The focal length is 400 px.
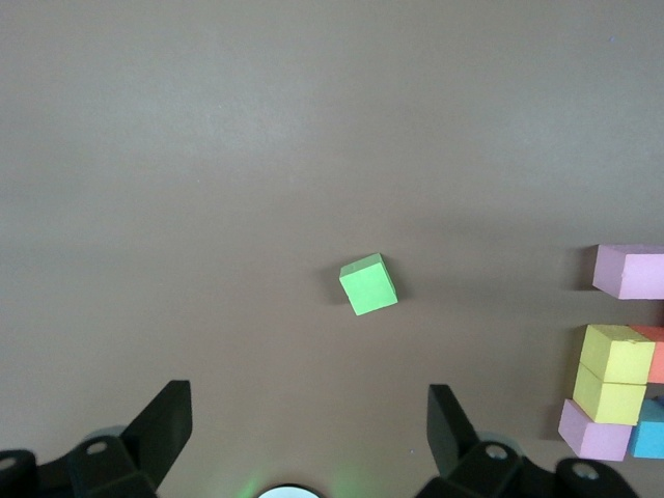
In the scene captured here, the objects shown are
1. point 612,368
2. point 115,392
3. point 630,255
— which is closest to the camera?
point 630,255

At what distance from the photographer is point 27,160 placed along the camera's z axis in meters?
0.578

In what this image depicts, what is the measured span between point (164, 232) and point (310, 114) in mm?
274

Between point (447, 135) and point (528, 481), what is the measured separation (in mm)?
506

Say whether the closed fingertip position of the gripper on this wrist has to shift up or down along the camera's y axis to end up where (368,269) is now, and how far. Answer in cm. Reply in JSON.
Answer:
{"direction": "up", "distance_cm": 4.2}

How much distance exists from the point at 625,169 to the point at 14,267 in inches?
35.64

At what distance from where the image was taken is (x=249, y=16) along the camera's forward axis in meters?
0.522

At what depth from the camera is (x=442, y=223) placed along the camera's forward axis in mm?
572

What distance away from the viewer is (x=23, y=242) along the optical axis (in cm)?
60.6

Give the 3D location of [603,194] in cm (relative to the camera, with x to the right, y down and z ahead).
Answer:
(37.2, -8.2, 55.3)

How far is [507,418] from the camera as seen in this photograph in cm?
63.6

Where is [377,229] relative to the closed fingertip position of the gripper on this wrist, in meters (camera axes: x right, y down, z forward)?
(0.070, -0.096, 0.413)

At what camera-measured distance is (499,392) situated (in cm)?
62.7

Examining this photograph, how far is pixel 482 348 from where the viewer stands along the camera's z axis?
61.1 centimetres

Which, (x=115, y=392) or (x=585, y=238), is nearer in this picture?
(x=585, y=238)

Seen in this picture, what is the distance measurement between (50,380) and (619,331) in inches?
35.00

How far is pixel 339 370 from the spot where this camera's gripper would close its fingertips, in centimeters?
48.2

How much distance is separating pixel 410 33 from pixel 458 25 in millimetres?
61

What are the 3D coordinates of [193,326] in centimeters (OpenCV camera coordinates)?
(-22.1, 11.3, 62.4)

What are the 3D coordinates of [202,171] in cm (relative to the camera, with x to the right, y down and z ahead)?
(-18.8, -11.6, 57.0)

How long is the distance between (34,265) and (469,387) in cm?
69.9

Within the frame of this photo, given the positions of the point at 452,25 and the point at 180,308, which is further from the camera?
the point at 180,308

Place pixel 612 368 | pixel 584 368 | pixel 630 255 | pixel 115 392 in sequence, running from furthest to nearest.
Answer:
pixel 115 392, pixel 584 368, pixel 612 368, pixel 630 255

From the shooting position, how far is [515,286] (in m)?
0.588

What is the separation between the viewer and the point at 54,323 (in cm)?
63.4

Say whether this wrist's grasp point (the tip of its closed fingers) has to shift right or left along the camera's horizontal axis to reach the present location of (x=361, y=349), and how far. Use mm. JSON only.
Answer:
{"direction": "right", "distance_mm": 51}
